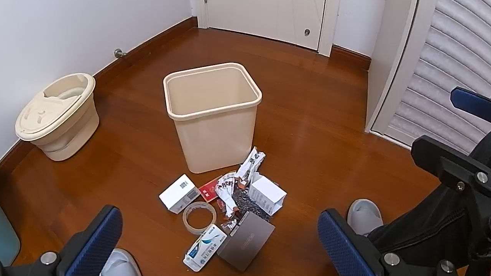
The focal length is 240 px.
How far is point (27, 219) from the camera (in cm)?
61.2
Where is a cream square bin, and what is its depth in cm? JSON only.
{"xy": [214, 115], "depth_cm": 56.5}
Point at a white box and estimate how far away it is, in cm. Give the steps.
Location: (178, 192)
Edge pixels: (166, 207), (193, 183)
Size in pixels = sqrt((193 - 166)^2 + (207 - 183)^2) = 36 px
Physical size ≈ 10.0 cm
Distance = focal length * physical size / size in pixels = 240 * 10.0 / 36 = 66.7 cm
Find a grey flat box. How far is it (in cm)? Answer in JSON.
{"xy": [245, 241], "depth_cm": 53.0}
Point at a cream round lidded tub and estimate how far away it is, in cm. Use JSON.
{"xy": [59, 117], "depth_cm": 66.3}
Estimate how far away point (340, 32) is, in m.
1.130
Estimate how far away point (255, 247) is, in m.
0.522
